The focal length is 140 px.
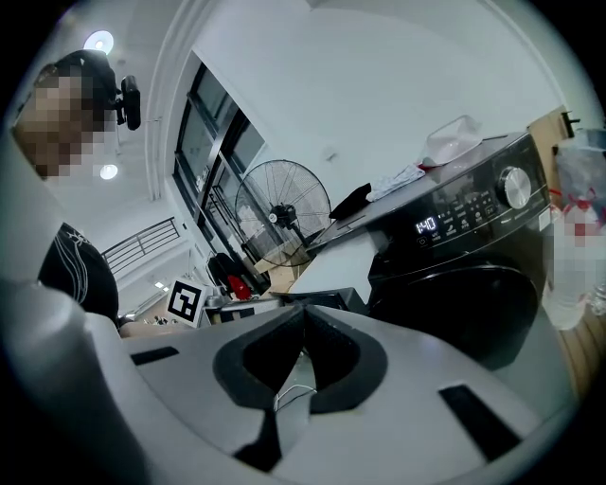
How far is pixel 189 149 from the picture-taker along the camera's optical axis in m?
2.784

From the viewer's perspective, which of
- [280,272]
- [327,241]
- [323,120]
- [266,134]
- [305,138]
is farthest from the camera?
[280,272]

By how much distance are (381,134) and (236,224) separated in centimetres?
266.5

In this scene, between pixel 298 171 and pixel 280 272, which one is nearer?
pixel 298 171

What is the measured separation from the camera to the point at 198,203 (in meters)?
3.103

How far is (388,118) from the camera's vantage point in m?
0.653

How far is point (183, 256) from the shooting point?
4.044m

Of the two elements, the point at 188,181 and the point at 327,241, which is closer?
the point at 327,241

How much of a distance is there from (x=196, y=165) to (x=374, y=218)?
4.241 meters

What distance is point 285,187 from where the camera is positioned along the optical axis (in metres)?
1.011

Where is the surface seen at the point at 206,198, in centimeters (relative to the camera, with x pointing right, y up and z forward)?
(-223.1, 92.8, 287.1)

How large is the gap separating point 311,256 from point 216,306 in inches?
11.53

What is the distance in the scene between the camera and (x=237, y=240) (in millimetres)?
2760

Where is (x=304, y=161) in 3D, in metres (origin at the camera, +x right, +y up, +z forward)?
(0.006, 0.632, 1.087)

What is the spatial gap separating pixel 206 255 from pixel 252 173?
12.438ft

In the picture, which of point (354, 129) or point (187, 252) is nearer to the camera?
point (354, 129)

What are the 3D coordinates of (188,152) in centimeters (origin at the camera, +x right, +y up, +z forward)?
(-305.8, 231.2, 285.2)

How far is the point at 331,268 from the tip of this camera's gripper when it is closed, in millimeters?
209

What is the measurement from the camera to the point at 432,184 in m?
0.199

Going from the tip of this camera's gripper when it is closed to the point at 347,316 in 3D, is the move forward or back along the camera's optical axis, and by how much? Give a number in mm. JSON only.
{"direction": "back", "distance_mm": 22}

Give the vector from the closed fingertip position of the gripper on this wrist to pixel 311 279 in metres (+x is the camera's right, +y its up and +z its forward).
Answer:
(0.026, -0.039, 0.205)

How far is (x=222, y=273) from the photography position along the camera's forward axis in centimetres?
291.7

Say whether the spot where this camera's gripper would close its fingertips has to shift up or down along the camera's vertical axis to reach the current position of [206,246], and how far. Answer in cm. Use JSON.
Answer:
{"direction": "down", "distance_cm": 19.0}

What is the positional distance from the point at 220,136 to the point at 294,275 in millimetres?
2348

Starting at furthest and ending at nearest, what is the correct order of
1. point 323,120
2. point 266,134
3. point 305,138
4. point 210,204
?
point 210,204 → point 266,134 → point 305,138 → point 323,120

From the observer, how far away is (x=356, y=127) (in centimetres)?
78.0

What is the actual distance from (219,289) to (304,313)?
0.227m
